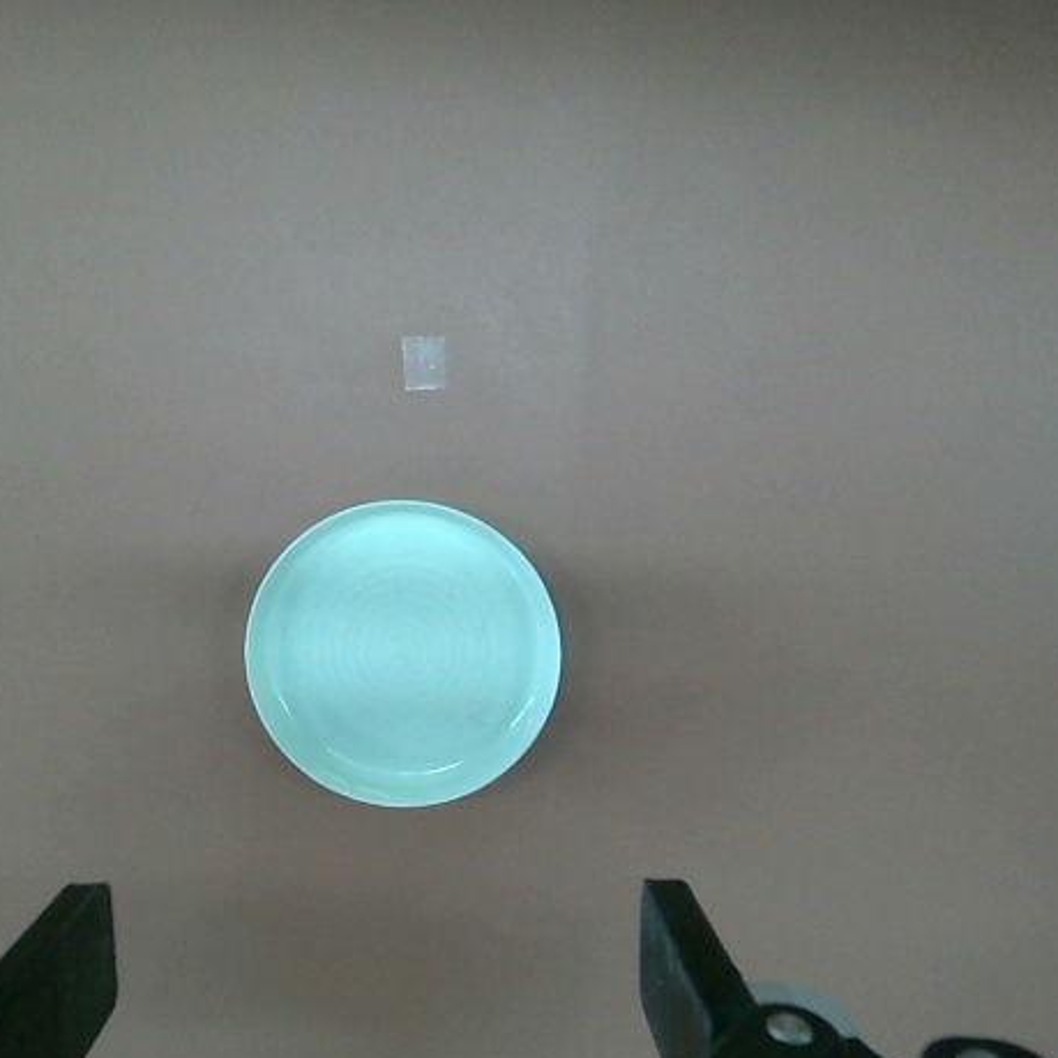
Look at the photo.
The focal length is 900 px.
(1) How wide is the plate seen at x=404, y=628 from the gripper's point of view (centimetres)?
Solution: 18.5
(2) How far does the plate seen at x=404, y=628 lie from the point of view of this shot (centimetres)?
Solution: 53.5
